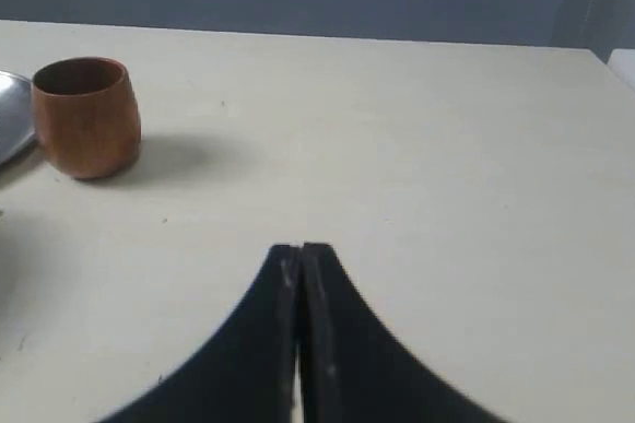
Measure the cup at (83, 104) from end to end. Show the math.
Physical size ≈ 9.7 cm
Edge pixels: (74, 58), (99, 179)
Size in pixels = √((99 − 74)² + (179 − 58)²) = 124 px
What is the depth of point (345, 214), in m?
0.402
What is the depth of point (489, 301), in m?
0.342
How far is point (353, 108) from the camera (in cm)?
53.5
